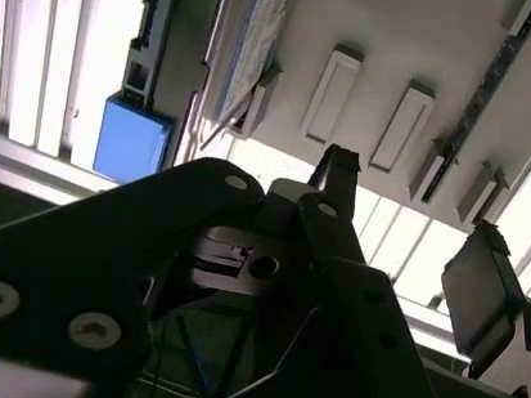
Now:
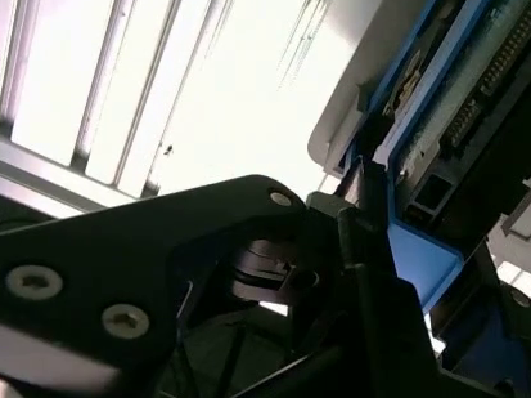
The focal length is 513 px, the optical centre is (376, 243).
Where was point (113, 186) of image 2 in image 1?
[33, 147]
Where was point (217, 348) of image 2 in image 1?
[223, 339]
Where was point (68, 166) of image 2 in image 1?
out of view
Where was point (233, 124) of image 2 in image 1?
hidden
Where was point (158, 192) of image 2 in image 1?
[72, 152]
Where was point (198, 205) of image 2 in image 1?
on the gripper
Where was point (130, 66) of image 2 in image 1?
[30, 41]
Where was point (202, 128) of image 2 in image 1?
[99, 92]
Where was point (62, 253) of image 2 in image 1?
on the gripper
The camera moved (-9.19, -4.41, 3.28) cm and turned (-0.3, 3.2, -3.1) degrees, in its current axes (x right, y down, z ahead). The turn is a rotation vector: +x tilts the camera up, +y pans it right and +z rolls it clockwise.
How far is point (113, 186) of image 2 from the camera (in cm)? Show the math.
Same point in image 1: (33, 147)
Lens distortion: too large to triangulate
Depth ≈ 29.0 cm
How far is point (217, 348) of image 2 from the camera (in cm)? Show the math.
Same point in image 1: (223, 339)
Lens distortion: small
Corrected for the turn = (223, 339) rotated by (0.3, -3.2, 3.1) degrees = (186, 329)
Disparity in x = 186 − 217 = -31 px
Pixels from centre = 186 − 376 = -190 px
Depth = (focal length × move right − pixels from centre × move ahead) ÷ disparity = (513 × (-9.19) − (-190) × 3.28) ÷ (-31) = (-4714.47 − (-623.2)) ÷ (-31) = -4091.27 ÷ (-31) = 132.0 cm
